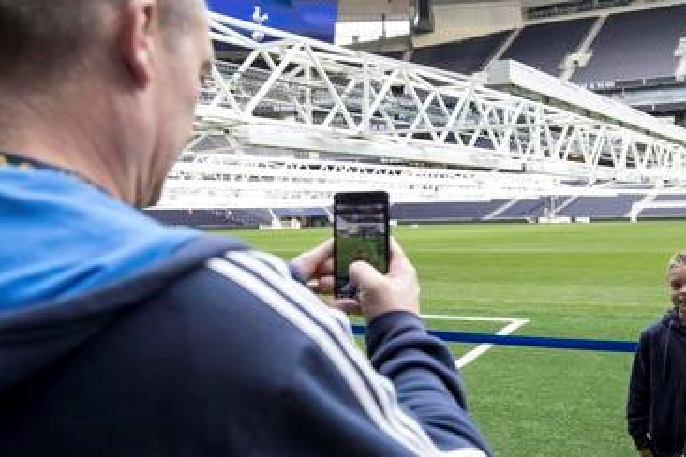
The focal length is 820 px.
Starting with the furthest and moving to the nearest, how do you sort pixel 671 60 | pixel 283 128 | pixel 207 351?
pixel 671 60, pixel 283 128, pixel 207 351

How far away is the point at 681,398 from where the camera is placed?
3461mm

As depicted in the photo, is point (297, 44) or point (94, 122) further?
point (297, 44)

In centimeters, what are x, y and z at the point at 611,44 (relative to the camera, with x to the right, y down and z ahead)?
(1783, -1222, 5470)

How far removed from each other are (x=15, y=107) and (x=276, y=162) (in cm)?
2316

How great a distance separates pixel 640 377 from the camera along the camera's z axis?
3.63 metres

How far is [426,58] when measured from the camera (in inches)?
2341

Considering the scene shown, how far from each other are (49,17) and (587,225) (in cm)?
3549

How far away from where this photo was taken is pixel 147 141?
0.97 m

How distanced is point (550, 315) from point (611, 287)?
3.03m

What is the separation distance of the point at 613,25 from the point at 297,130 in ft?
164

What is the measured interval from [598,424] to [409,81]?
342 inches

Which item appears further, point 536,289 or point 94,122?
point 536,289

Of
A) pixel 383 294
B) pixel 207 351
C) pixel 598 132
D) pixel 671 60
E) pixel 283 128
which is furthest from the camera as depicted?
pixel 671 60

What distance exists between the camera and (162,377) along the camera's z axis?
750 mm

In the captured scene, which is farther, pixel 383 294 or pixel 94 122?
pixel 383 294

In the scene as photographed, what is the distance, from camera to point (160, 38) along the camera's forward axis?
0.95 metres

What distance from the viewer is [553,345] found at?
4.54 m

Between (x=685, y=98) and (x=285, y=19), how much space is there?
25.1 m

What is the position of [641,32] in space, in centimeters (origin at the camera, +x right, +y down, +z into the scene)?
(1980, -1295, 5464)

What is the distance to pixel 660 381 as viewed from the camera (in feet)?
11.7

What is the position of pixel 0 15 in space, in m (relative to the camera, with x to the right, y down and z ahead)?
(-0.37, -0.23, 0.91)

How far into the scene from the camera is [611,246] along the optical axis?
2140cm
